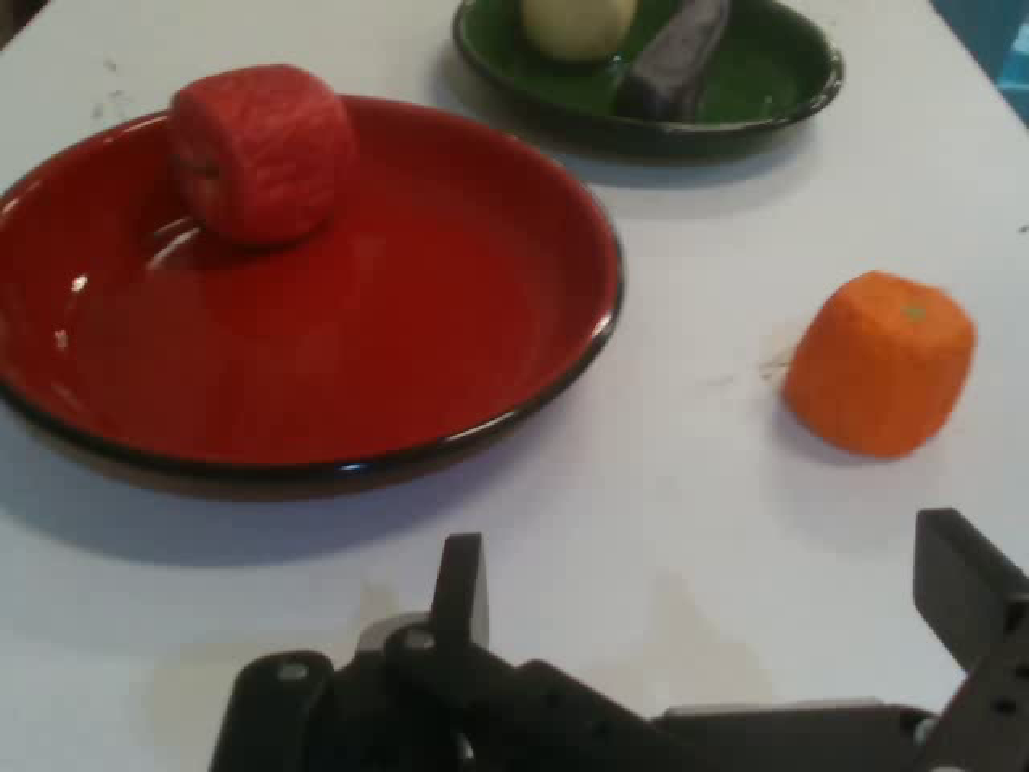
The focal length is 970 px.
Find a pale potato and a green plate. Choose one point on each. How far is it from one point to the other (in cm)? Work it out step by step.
Pale potato: at (569, 31), depth ≈ 56.7 cm
Green plate: at (777, 71), depth ≈ 57.8 cm
Gap in the image plane ≈ 12.5 cm
Depth gap = 57.8 - 56.7 = 1.1 cm
Total distance = √(gap in the image plane² + depth gap²) = √(12.5² + 1.1²) = 12.5 cm
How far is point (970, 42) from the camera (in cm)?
118.9
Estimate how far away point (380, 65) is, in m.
0.562
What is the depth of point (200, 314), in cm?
38.7
